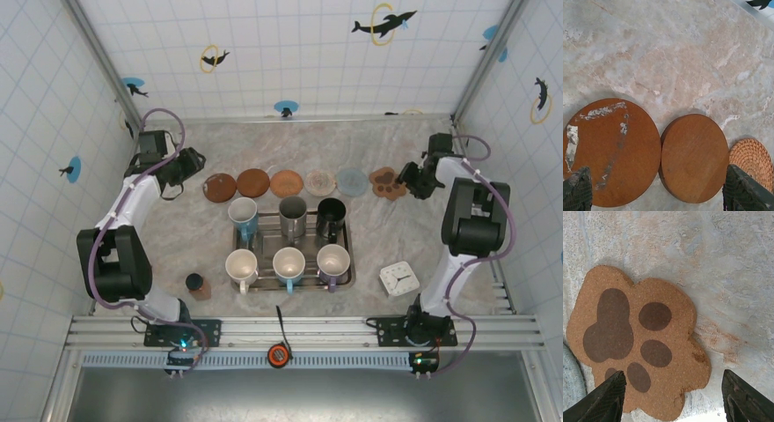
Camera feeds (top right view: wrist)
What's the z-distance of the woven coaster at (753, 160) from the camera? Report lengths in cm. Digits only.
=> 35.8
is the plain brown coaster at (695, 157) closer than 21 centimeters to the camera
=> no
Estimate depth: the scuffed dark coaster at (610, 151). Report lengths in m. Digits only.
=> 0.230
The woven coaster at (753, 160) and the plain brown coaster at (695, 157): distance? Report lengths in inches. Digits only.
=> 4.7
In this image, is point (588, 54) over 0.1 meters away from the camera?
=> yes
